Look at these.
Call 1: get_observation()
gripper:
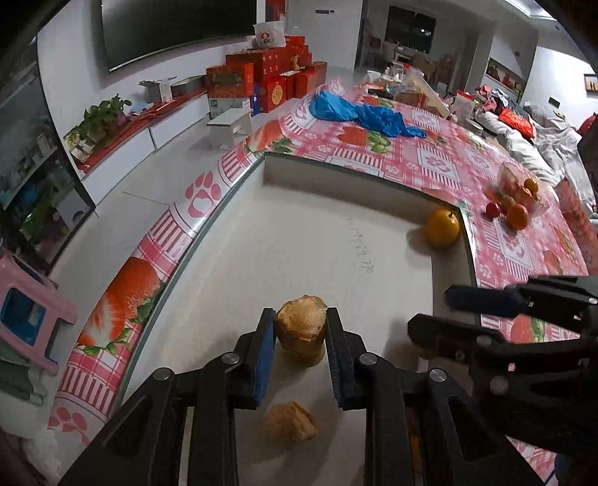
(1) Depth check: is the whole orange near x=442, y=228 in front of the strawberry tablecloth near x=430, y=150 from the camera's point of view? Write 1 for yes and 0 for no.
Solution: 1
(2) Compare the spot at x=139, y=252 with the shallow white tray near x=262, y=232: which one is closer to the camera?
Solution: spot at x=139, y=252
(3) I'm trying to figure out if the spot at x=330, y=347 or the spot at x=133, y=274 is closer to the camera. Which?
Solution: spot at x=330, y=347
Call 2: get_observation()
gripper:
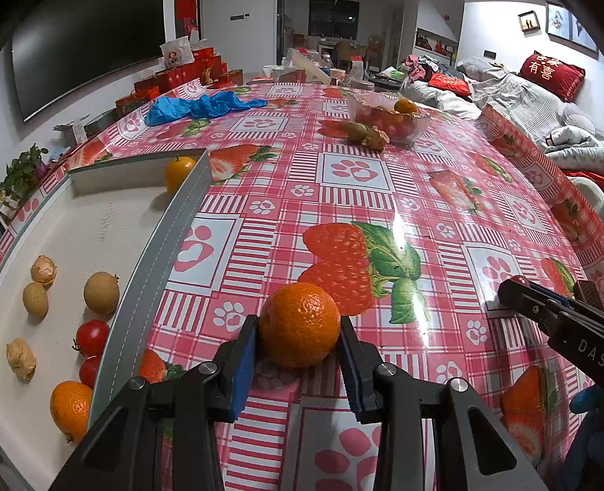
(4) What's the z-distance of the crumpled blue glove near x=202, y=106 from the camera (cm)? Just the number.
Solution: 36.8
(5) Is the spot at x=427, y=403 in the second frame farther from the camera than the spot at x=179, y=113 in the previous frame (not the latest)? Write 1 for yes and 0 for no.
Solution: 0
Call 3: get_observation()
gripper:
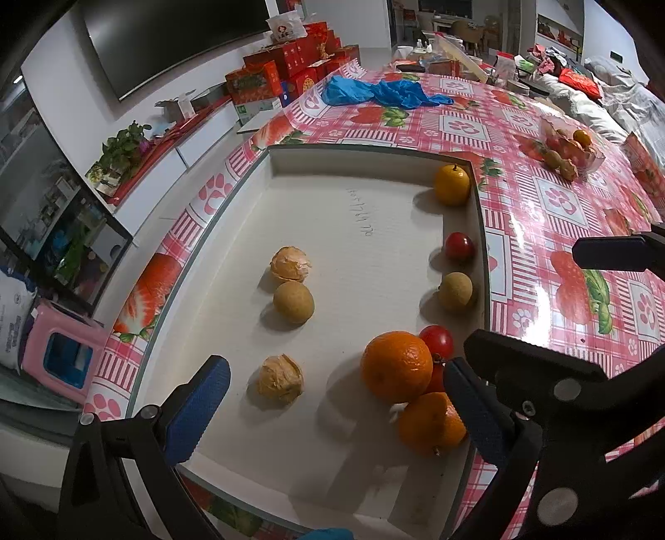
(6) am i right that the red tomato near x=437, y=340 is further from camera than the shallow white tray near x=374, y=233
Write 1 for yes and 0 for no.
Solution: 0
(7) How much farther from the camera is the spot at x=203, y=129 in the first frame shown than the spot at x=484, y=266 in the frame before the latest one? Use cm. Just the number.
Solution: 127.0
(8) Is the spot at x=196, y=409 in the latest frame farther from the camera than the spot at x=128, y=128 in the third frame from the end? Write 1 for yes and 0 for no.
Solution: 0
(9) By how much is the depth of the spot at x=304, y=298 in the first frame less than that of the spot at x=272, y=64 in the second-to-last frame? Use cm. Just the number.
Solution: 343.0
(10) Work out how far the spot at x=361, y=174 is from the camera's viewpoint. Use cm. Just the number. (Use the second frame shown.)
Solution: 23.5
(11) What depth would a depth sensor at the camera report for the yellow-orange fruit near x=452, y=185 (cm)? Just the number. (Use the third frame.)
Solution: 18.8
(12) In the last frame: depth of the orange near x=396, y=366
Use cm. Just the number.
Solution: 11.9
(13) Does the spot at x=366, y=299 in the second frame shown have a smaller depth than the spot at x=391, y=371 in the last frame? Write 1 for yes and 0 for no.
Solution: 0
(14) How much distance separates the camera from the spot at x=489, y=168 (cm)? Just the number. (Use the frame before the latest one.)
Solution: 30.1
